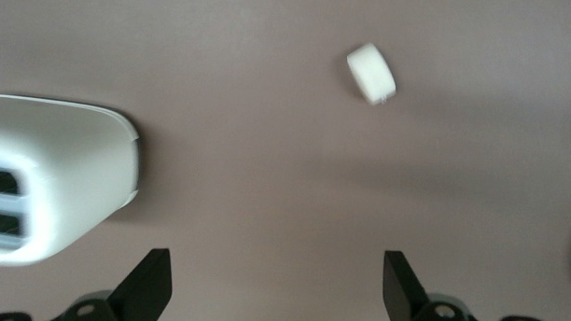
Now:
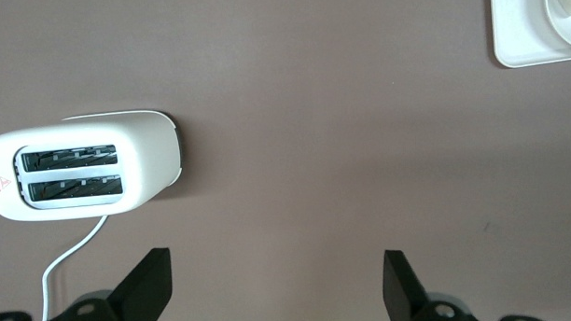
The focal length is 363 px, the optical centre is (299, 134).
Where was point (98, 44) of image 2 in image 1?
[52, 2]
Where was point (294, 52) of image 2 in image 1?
[316, 74]
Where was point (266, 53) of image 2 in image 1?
[278, 67]
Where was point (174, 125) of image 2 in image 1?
[133, 135]
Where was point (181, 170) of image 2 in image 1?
[135, 193]
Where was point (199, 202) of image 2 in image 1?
[152, 234]
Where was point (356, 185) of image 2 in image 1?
[357, 259]
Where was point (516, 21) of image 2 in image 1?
out of view
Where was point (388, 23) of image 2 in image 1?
[453, 64]
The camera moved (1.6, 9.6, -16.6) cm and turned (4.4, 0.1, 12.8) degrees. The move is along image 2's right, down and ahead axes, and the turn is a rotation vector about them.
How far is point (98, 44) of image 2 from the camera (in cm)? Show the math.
In image 1: (52, 2)
Lens distortion: small
Without the rotation = (52, 2) rotated by (-4.4, -0.1, -12.8) degrees = (36, 89)
Disparity in x = 36 - 98 = -62 px
Pixels from centre = 36 - 299 = -263 px
Depth = (focal length × move right - pixels from centre × move ahead) / disparity = (363 × 1.6 - (-263) × (-16.6)) / (-62) = (580.8 - 4365.8) / (-62) = -3785 / (-62) = 61.0 cm
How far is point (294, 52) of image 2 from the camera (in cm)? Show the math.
In image 1: (316, 74)
Lens distortion: small
Without the rotation = (316, 74) rotated by (-4.4, -0.1, -12.8) degrees = (305, 100)
Disparity in y = 100 - 52 = 48 px
Pixels from centre = 100 - 134 = -34 px
Depth = (focal length × move down - pixels from centre × move ahead) / disparity = (363 × 9.6 - (-34) × (-16.6)) / 48 = (3484.8 - 564.4) / 48 = 2920.4 / 48 = 60.8 cm
